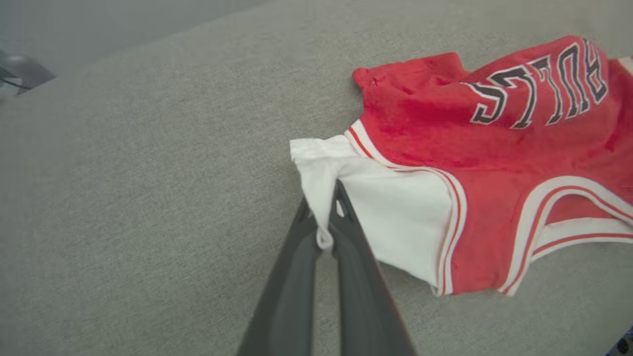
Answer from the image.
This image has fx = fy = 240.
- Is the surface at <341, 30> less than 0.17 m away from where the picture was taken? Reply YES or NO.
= NO.
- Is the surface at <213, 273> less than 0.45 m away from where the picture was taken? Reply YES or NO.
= YES.
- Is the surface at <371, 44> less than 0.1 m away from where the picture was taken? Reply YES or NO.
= NO.
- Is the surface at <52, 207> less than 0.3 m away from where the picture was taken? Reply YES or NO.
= YES.
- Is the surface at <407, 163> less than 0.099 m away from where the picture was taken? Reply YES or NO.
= NO.
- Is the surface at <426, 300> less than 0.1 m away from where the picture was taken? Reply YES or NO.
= NO.
